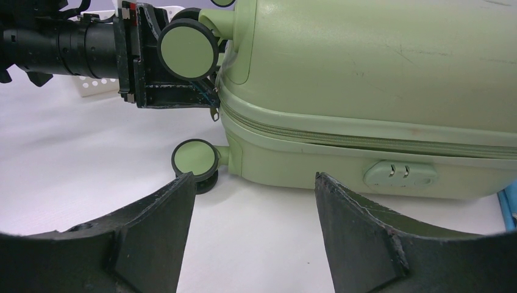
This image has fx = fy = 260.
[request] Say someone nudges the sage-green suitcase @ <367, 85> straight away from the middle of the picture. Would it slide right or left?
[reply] right
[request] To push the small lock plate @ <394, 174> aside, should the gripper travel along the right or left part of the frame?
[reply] right
